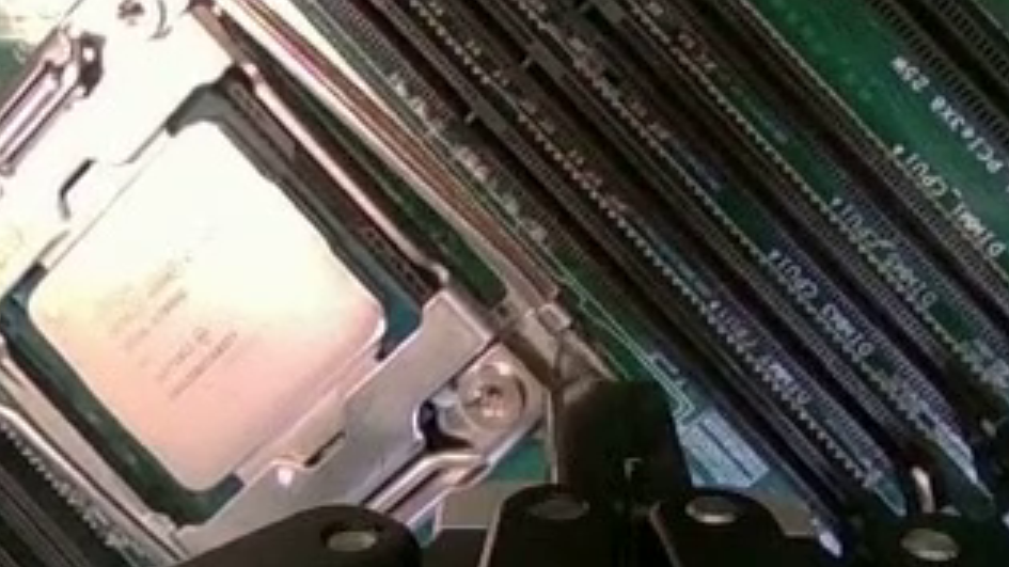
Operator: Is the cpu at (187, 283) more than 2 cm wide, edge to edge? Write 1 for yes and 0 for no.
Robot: 1
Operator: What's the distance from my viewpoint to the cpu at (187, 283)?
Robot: 17.0 cm
